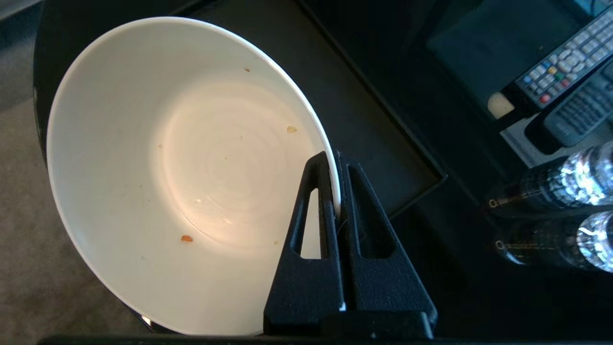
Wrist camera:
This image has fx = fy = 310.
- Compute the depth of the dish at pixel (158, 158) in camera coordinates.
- approx. 16.7 centimeters
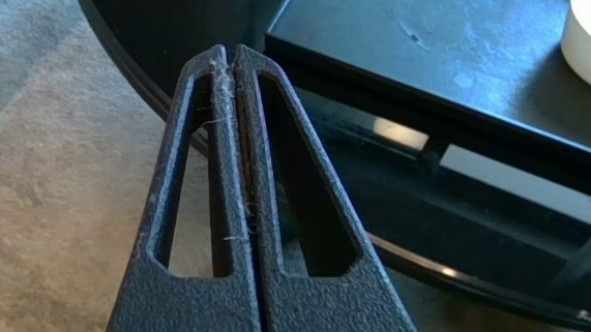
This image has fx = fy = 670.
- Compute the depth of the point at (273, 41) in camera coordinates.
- approx. 53.8 centimeters
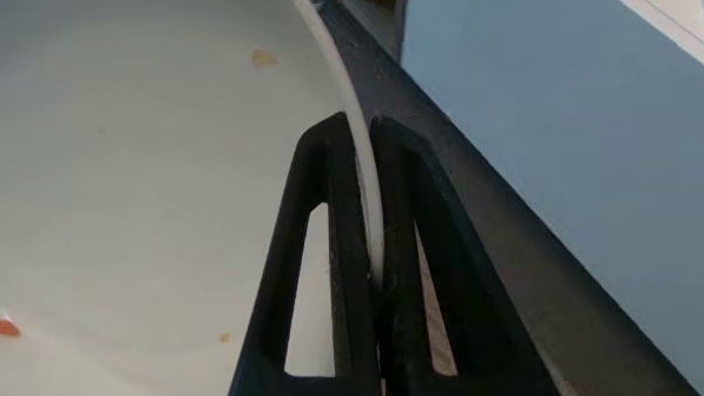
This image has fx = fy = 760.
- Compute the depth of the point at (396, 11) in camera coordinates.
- approx. 97.3 centimeters
